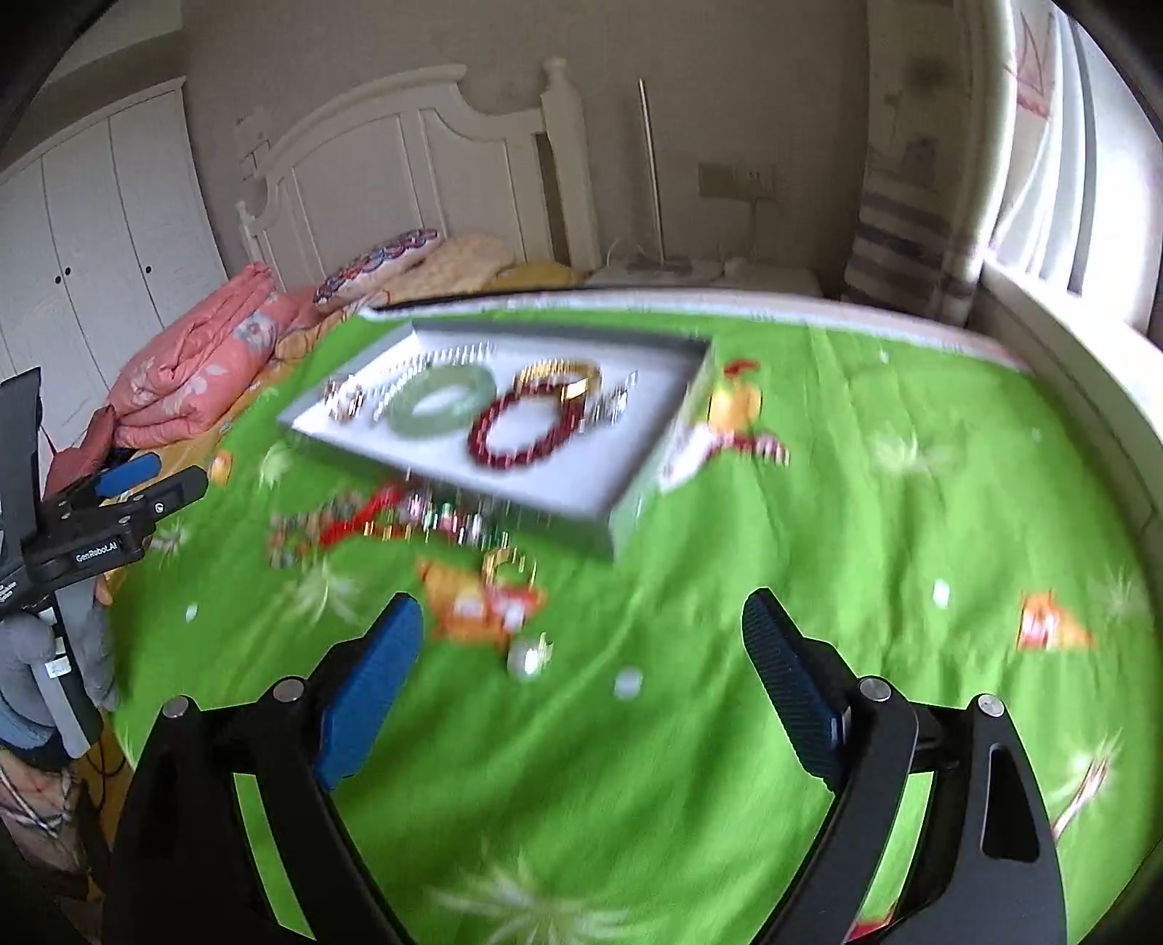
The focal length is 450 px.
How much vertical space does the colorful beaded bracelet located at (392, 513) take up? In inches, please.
0.7
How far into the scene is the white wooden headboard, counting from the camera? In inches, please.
38.0
